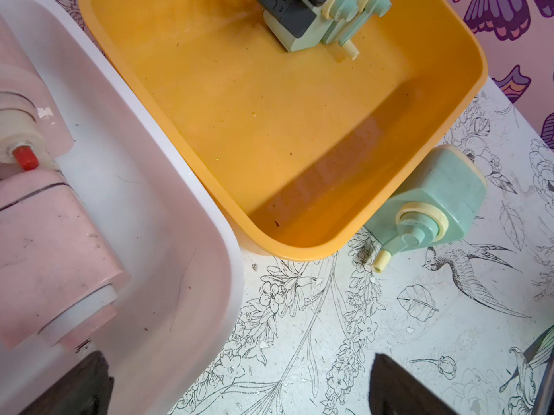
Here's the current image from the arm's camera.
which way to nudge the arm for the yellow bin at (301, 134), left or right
Right, as far as I can tell.
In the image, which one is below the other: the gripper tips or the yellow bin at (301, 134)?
In the image, the gripper tips are below the yellow bin at (301, 134).
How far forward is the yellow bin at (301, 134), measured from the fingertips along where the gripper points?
About 217 mm, forward only.
